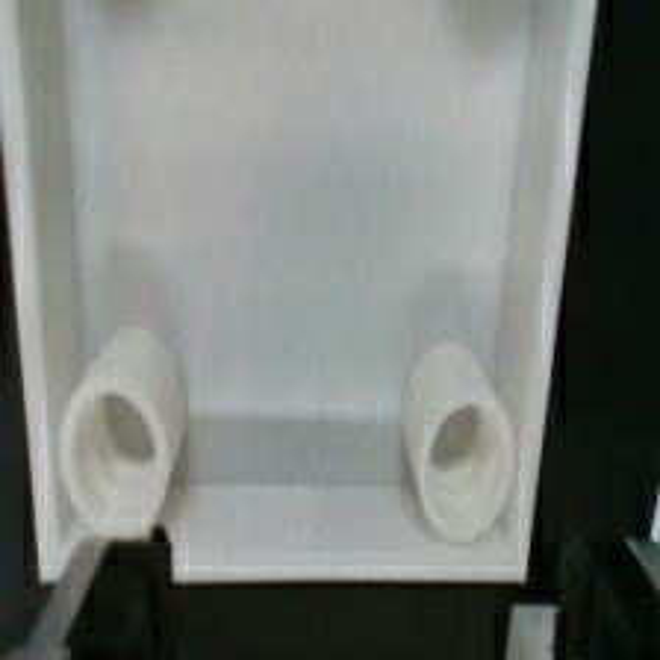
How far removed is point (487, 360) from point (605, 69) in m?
0.071

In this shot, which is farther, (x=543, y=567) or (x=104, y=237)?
(x=543, y=567)

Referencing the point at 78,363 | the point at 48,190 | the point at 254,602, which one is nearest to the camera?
the point at 48,190

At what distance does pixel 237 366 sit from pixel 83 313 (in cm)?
5.3

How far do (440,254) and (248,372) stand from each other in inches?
2.96

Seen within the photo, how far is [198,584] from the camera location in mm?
188

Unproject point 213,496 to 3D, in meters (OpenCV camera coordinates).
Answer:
(-0.046, 0.036, 0.175)

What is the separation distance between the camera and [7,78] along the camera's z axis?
126 mm

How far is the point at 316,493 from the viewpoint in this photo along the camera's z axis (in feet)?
0.595

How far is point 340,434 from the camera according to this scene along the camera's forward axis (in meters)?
0.181

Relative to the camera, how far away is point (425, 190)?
0.549 ft

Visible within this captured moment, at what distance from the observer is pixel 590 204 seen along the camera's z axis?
174 millimetres

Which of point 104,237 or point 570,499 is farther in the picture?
point 570,499

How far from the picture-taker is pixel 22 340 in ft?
0.445

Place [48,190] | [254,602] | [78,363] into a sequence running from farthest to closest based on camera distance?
[254,602] → [78,363] → [48,190]

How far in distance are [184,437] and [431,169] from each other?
4.21 inches

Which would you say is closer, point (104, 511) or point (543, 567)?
point (104, 511)

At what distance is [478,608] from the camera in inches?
7.97

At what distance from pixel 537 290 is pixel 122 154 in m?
0.142

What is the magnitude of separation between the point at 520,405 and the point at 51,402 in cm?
15.5

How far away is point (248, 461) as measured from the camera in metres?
0.179

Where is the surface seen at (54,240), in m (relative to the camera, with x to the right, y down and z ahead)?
(-0.085, -0.014, 0.142)

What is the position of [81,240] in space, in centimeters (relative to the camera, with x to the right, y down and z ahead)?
(-8.5, -1.6, 15.7)
